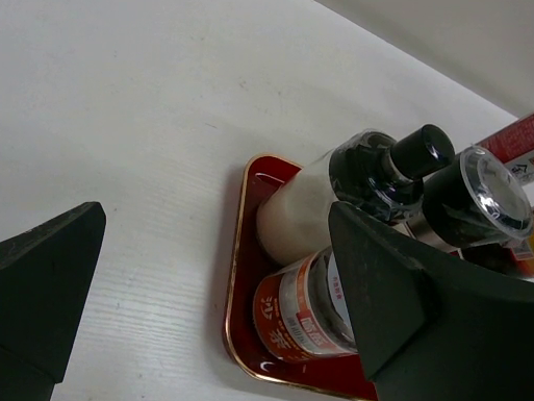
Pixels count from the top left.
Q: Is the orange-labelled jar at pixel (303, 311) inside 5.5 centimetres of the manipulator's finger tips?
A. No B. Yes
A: A.
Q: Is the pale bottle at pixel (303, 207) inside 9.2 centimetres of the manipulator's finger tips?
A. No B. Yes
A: A.
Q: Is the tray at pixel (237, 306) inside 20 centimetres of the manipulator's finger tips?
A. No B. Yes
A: B.
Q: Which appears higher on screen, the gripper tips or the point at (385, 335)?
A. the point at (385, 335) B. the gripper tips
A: B.
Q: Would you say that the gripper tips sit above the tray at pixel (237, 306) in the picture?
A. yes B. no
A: A.
